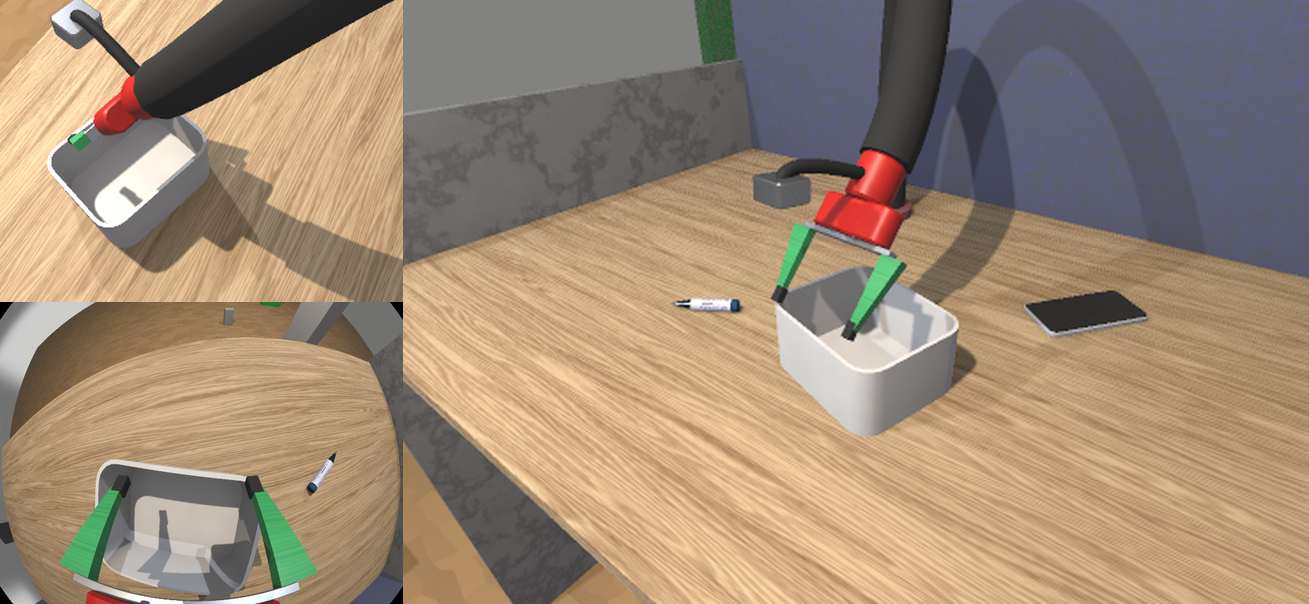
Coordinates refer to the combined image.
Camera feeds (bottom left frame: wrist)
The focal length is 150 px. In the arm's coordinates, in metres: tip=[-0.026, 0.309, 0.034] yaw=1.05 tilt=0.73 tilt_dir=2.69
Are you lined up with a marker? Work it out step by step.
Marker: pixel (321, 474)
Where the gripper would land if it went straight down: (195, 476)
Gap right in the picture: about 0.209 m
Gap up in the picture: about -0.007 m
Picture right, in the arm's axes = (cos(yaw), sin(yaw)) = (cos(1.05), sin(1.05)) = (0.498, 0.867)
Picture up, in the arm's axes = (-sin(yaw), cos(yaw)) = (-0.867, 0.498)
Move = gap right * picture right + gap up * picture up = 0.209 * (0.498, 0.867) + (-0.007) * (-0.867, 0.498) = (0.110, 0.178) m
New position = tip + move = (-0.026, 0.309) + (0.110, 0.178) = (0.084, 0.487) m
Distance to move = sqrt(0.110^2 + 0.178^2) = 0.209 m
Lined up (within 0.02 m)? 0.209 >= 0.02, so no
